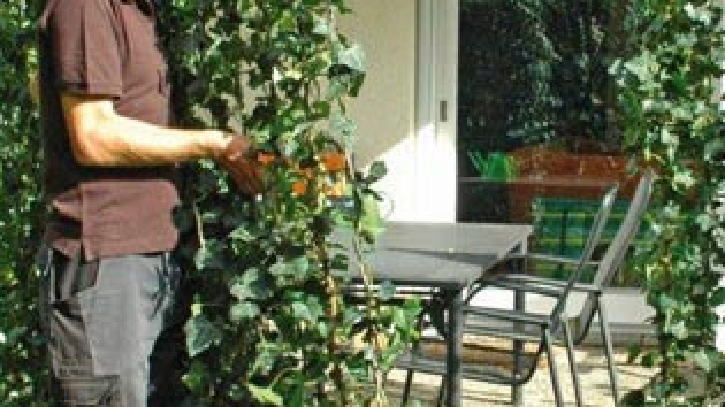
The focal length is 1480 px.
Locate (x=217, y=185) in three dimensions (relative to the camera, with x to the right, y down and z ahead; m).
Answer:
(-0.37, -0.05, 3.83)

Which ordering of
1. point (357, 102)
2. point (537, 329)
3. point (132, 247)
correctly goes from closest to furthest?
point (132, 247), point (537, 329), point (357, 102)

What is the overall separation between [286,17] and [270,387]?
0.93 m

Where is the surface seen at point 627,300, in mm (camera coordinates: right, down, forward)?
(1505, 551, 8374)

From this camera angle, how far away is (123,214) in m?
3.53

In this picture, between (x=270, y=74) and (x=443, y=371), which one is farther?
(x=443, y=371)

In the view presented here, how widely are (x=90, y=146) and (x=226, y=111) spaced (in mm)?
506

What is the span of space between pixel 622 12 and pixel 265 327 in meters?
5.28

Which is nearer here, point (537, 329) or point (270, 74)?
point (270, 74)

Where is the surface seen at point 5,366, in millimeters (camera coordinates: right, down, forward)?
(-1059, 486, 4517)

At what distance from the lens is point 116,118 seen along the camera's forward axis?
3.44 meters

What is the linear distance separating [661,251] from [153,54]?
1515mm

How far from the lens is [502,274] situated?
6.66 metres

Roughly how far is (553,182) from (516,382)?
3547mm

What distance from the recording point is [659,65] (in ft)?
13.3

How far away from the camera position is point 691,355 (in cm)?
410

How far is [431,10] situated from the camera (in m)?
8.64

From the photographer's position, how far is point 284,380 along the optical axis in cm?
376

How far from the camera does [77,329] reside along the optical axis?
136 inches

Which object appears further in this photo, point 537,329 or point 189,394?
point 537,329

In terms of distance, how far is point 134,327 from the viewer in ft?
11.6

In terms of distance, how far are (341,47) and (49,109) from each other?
0.73 metres

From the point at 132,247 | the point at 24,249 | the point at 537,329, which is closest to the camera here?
the point at 132,247
